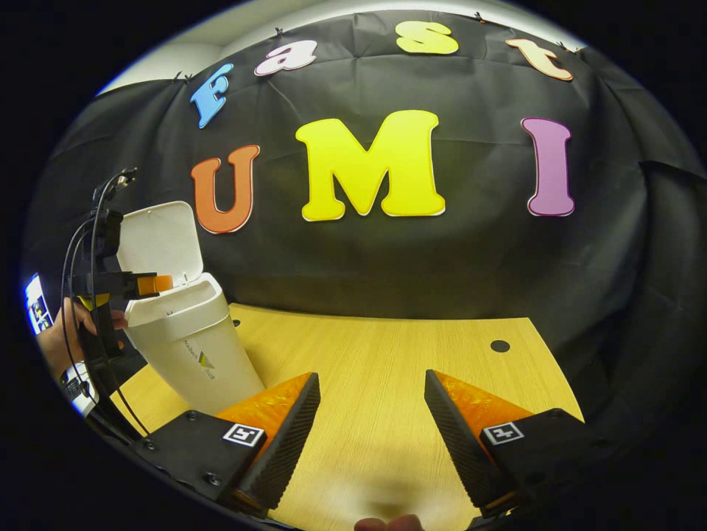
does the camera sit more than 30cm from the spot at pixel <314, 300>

yes

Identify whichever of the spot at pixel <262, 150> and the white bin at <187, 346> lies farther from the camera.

the spot at pixel <262, 150>

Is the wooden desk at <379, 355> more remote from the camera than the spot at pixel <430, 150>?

yes

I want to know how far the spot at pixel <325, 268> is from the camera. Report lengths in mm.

659mm

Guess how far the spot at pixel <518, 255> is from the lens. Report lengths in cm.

50cm

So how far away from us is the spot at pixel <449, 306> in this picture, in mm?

626mm

